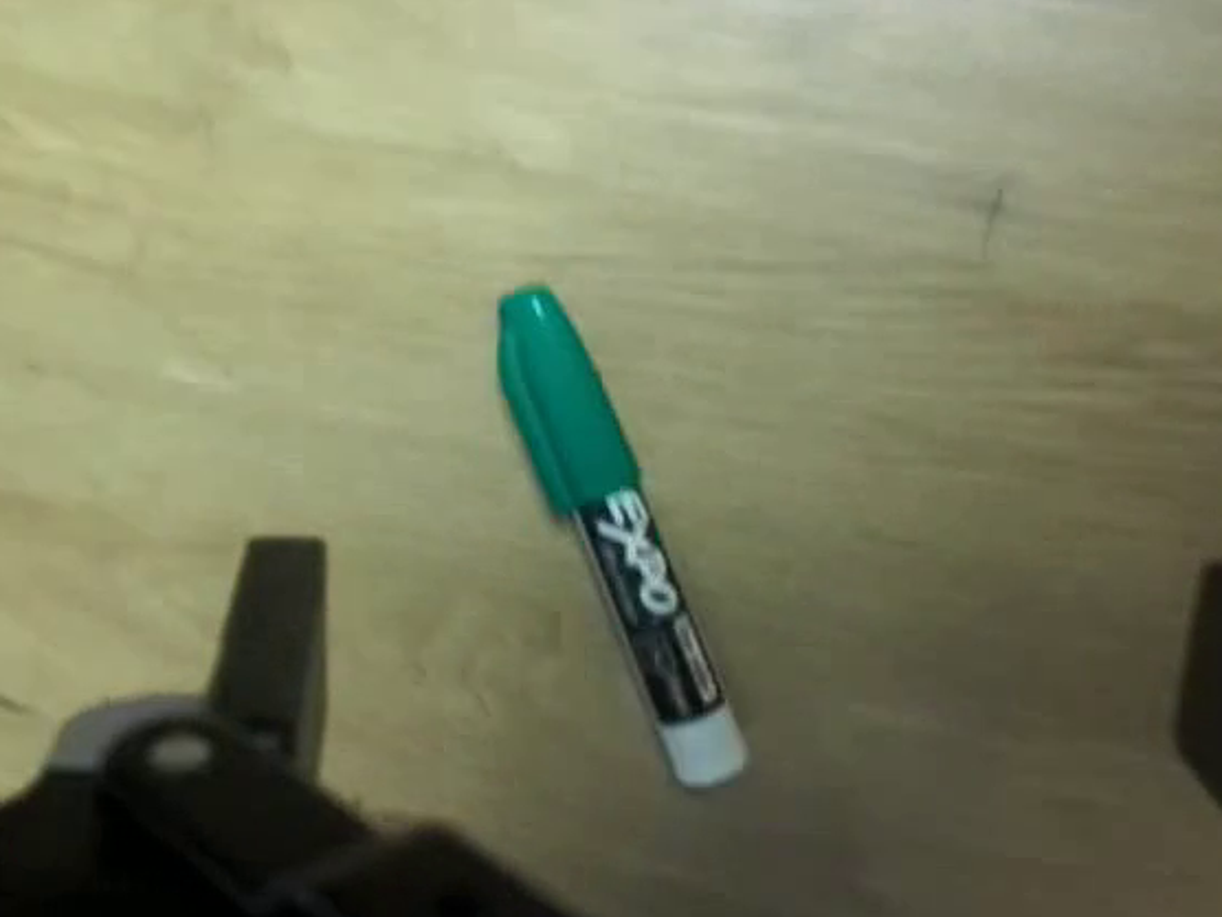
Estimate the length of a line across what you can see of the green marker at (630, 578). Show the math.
Real span ~ 12.9 cm
Edges: (513, 291), (715, 786)
Apparent span = sqrt((715 - 513)**2 + (786 - 291)**2) = 535 px
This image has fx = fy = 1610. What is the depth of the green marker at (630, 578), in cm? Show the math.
Depth = focal length * real span / apparent span = 1610 * 12.9 / 535 = 38.8 cm
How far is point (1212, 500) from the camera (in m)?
0.354
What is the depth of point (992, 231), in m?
0.347
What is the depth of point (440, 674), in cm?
41.2
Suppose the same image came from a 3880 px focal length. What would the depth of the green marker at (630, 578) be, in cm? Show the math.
Depth = focal length * real span / apparent span = 3880 * 12.9 / 535 = 93.6 cm
